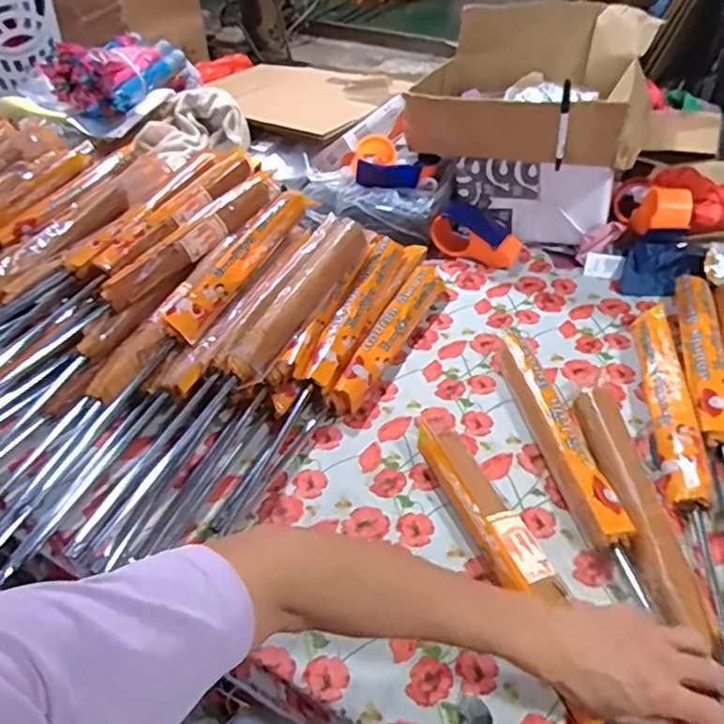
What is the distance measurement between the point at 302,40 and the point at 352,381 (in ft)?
5.230

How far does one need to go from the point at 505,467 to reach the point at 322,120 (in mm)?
1096

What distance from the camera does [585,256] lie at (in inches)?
39.09

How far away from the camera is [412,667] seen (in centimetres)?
51.8

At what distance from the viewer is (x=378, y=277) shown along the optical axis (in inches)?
33.98

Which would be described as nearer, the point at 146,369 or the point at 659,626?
the point at 659,626

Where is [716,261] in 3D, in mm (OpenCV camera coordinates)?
(567, -161, 932)

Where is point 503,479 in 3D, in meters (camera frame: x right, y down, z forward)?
(0.162, 0.135, 0.669)

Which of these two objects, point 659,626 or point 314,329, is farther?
point 314,329

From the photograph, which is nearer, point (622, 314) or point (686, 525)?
point (686, 525)

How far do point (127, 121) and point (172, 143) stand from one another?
107 mm

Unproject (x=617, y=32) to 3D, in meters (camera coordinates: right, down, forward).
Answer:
(0.437, -0.563, 0.998)

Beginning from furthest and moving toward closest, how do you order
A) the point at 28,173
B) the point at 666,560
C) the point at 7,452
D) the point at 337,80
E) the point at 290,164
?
the point at 337,80
the point at 290,164
the point at 28,173
the point at 7,452
the point at 666,560

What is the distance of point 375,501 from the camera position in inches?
25.73

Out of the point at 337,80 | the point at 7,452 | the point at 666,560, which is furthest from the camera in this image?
the point at 337,80

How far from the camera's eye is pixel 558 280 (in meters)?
0.977

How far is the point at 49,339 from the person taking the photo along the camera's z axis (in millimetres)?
763

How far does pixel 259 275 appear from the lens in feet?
2.632

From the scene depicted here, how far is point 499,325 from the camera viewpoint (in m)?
0.886

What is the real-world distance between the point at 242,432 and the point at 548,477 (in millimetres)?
368

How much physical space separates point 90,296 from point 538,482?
0.615m

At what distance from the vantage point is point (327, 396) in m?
0.733

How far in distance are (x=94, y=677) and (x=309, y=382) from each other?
46.9cm
